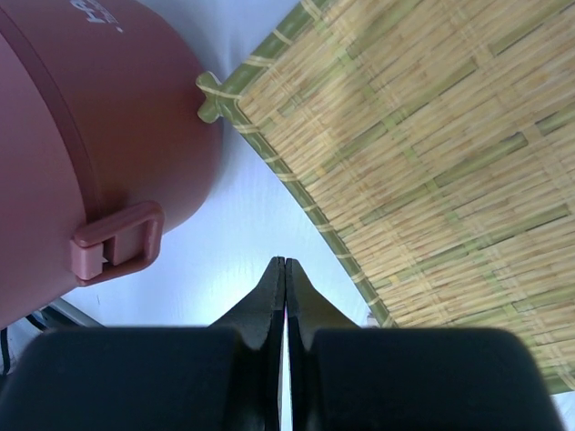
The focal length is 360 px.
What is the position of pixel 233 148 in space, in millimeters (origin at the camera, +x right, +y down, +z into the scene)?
(-32, -40, 215)

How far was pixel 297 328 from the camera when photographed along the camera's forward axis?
7.8cm

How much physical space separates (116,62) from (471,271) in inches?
7.05

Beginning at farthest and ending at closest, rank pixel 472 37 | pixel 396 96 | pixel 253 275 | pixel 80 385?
pixel 253 275, pixel 396 96, pixel 472 37, pixel 80 385

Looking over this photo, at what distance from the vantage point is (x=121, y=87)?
13.8cm

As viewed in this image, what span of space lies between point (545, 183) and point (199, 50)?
7.14 inches

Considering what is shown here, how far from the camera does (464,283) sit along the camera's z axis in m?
0.17

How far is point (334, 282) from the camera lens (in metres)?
0.22

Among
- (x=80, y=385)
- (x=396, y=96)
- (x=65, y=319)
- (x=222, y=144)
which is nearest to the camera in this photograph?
(x=80, y=385)

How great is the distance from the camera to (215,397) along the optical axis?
0.03m

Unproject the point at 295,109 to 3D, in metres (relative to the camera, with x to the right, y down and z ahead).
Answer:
(0.004, -0.051, 0.172)

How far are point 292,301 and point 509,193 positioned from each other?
0.11m

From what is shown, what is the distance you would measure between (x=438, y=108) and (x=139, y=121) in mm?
123

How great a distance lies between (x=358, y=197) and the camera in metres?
0.18

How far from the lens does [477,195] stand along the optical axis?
0.15 meters

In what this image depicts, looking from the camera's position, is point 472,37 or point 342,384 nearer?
point 342,384

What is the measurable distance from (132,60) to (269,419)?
144 mm

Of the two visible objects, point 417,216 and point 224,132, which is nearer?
point 417,216

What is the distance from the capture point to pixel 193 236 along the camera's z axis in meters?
0.27

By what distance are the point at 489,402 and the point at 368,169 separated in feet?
0.49

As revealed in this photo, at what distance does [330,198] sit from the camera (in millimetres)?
186

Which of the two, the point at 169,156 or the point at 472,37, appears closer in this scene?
the point at 472,37

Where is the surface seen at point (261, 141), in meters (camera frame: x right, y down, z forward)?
(-0.013, -0.038, 0.182)
